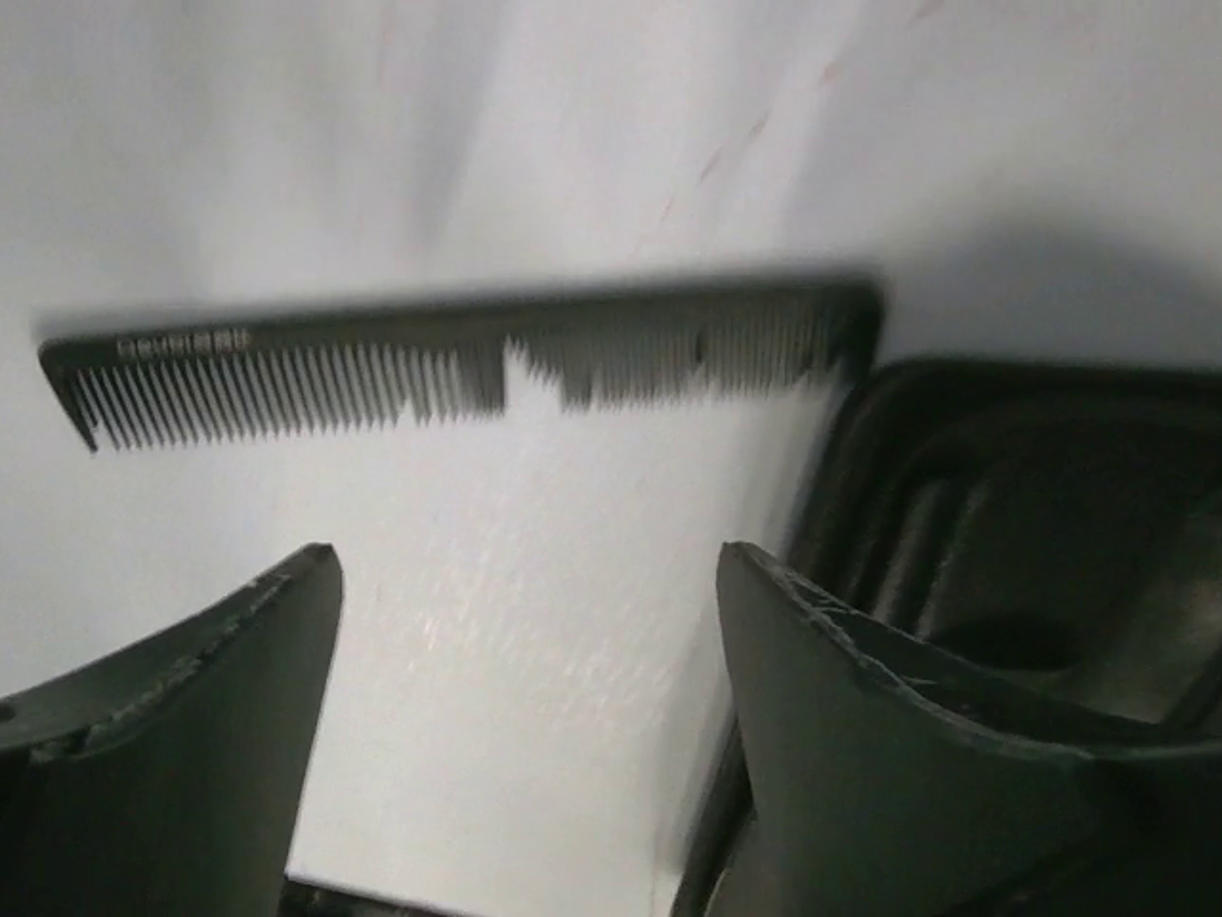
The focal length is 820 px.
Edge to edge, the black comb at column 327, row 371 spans 1.0 in.
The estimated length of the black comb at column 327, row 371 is 7.4 in.
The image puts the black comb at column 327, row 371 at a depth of 7.4 in.
